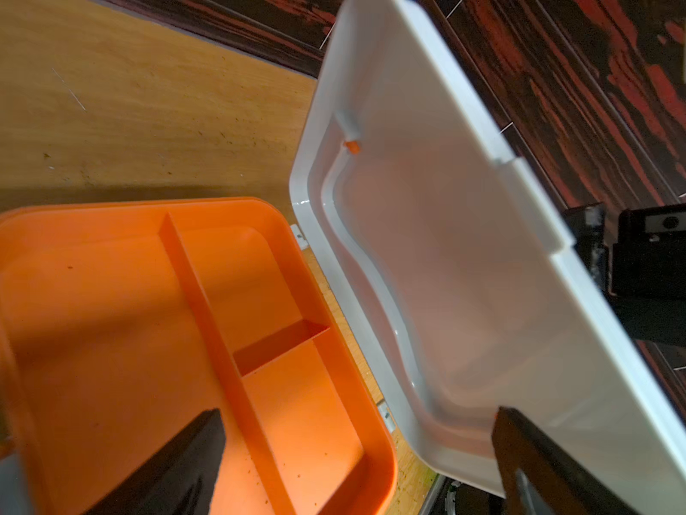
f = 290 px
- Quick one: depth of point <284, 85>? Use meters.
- about 0.569 meters
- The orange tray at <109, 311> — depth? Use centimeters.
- about 15.3 centimeters
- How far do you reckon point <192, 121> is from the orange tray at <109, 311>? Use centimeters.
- about 31.5 centimeters
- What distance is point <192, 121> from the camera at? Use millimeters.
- about 389 millimeters
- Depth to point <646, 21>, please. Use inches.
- about 14.7 inches
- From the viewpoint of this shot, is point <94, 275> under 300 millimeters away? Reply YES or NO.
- YES
